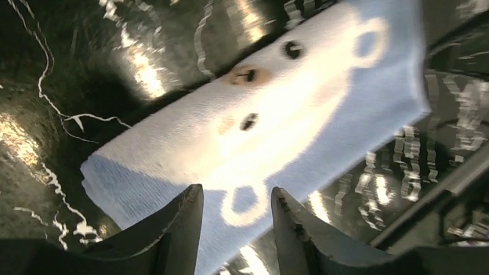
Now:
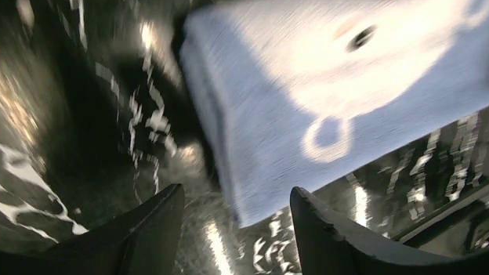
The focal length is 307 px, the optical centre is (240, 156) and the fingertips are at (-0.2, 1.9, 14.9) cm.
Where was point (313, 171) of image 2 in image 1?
[238, 235]
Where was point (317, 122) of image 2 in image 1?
[229, 196]
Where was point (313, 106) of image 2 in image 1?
[220, 186]
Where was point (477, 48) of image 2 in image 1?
[382, 80]
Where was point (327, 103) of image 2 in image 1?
[233, 179]
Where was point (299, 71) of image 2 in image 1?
[198, 168]
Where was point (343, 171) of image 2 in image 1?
[270, 224]
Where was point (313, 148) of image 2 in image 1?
[233, 216]
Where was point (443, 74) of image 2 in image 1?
[350, 114]
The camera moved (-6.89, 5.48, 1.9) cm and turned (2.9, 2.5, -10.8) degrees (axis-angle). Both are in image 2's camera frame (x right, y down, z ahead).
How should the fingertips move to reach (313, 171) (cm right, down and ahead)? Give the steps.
In image 1: (238, 235)
Lens distortion: small
With the camera's turn undone = (238, 235) rotated by (-2.9, -2.5, 10.8) degrees = (208, 249)
Shift in x = 208 − 313 = -105 px
Pixels from centre = 208 − 240 = -32 px
Depth = (focal length × move right − pixels from centre × move ahead) / shift = (307 × (-6.89) − (-32) × 1.9) / (-105) = (-2115.23 − (-60.8)) / (-105) = -2054.43 / (-105) = 19.6 cm
Right of the camera = (x − centre x) × depth / focal length = (313 − 240) × 19.6 / 307 = 4.7 cm
Down from the camera = (y − centre y) × depth / focal length = (171 − 156) × 19.6 / 307 = 1.0 cm
Offset = (right, down, depth) − fingertips = (4.7, 1.0, 19.6) − (-0.2, 1.9, 14.9) = (4.9, -0.9, 4.7) cm
Between the fingers? no
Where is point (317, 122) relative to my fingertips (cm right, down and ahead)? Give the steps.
In image 1: (229, 196)
Lens distortion: small
With the camera's turn undone = (229, 196) rotated by (-2.9, -2.5, 10.8) degrees = (207, 208)
Shift in x = 207 − 317 = -110 px
Pixels from centre = 207 − 240 = -33 px
Depth = (focal length × move right − pixels from centre × move ahead) / shift = (307 × (-6.89) − (-33) × 1.9) / (-110) = (-2115.23 − (-62.7)) / (-110) = -2052.53 / (-110) = 18.7 cm
Right of the camera = (x − centre x) × depth / focal length = (317 − 240) × 18.7 / 307 = 4.7 cm
Down from the camera = (y − centre y) × depth / focal length = (122 − 156) × 18.7 / 307 = -2.1 cm
Offset = (right, down, depth) − fingertips = (4.7, -2.1, 18.7) − (-0.2, 1.9, 14.9) = (4.9, -4.0, 3.8) cm
Between the fingers? no
